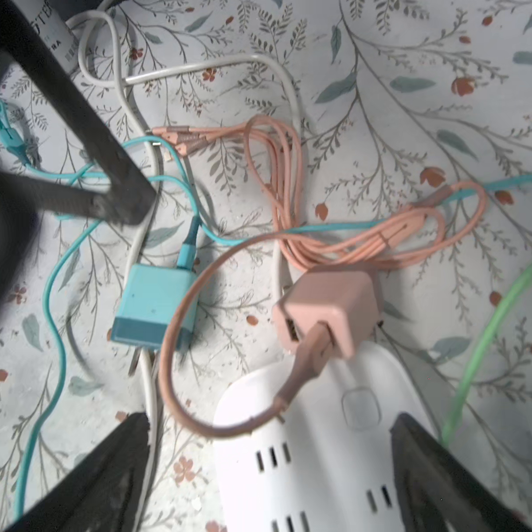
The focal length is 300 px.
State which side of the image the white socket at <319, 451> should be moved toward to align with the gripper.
left

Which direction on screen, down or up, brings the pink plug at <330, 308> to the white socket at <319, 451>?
down

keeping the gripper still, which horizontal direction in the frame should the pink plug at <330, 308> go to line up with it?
left

